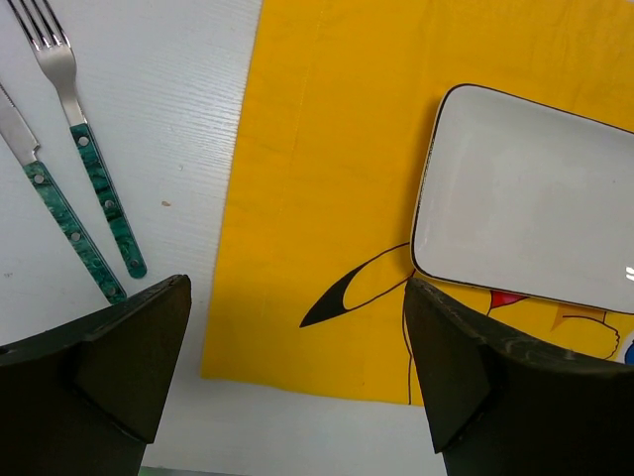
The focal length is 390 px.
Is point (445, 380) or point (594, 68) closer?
point (445, 380)

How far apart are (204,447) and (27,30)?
13.10 inches

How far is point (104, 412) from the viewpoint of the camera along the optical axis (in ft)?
0.29

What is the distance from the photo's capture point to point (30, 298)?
0.28m

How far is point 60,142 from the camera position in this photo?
0.27m

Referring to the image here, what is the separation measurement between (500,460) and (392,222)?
256 millimetres

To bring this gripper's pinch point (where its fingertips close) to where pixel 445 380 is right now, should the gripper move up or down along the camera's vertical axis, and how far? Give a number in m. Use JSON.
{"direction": "down", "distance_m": 0.021}

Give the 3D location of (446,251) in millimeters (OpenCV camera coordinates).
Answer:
(109, 8, 309)

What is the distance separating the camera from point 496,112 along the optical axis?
0.31 metres

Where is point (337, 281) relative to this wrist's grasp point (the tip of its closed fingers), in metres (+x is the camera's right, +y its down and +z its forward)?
(0.028, 0.015, 0.170)

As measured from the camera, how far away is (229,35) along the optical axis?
0.948 feet

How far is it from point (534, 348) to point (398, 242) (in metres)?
0.25

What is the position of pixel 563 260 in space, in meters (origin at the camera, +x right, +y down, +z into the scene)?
(0.222, 0.016, 0.337)

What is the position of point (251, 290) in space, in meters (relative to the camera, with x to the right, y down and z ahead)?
(-0.046, 0.038, 0.307)

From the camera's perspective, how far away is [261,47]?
0.29 m

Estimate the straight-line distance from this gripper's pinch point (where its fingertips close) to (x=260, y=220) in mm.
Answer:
162

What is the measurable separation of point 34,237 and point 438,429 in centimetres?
29.2

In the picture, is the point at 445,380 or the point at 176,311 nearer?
the point at 445,380

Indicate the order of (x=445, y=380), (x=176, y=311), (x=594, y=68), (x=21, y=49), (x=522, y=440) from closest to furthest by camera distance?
(x=522, y=440) < (x=445, y=380) < (x=176, y=311) < (x=21, y=49) < (x=594, y=68)

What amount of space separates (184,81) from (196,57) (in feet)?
0.07

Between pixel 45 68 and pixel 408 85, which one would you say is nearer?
pixel 45 68

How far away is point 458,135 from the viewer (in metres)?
0.30

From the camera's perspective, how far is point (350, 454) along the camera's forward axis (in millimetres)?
336

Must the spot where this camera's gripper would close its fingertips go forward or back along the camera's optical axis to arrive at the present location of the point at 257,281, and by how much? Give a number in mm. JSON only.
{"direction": "forward", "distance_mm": 158}

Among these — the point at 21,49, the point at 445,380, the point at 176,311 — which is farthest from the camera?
the point at 21,49

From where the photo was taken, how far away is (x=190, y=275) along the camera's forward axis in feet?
0.98

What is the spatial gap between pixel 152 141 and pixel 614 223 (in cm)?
39.8
